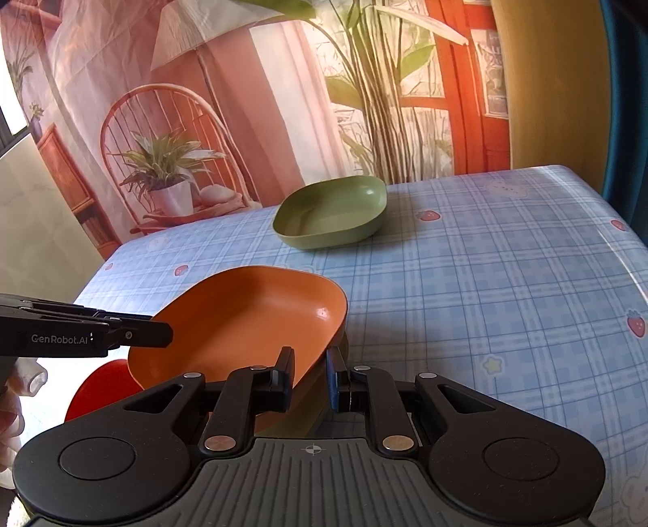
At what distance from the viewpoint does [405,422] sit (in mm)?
64

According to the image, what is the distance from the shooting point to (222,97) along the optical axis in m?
0.468

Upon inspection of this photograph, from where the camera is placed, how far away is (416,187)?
415mm

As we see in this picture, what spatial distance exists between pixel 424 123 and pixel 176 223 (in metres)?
0.624

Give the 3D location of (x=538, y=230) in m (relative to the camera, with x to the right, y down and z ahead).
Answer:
(0.252, -0.059, 0.270)

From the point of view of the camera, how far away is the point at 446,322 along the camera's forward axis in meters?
0.231

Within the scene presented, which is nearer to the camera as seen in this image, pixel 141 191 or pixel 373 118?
pixel 373 118

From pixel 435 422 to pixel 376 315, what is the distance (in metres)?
0.194

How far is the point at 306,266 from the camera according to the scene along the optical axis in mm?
341

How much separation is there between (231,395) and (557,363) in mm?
224

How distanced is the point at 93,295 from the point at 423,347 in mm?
595

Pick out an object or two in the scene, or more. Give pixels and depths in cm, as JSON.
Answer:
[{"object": "red dish", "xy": [103, 389], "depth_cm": 22.6}]

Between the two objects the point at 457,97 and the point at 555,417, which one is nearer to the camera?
the point at 555,417

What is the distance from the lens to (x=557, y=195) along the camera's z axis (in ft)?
0.994

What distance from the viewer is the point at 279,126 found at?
0.496 meters

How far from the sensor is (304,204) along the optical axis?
1.414ft

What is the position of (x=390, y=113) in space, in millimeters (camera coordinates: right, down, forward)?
(125, -279, 433)

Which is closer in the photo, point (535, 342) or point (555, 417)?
point (555, 417)
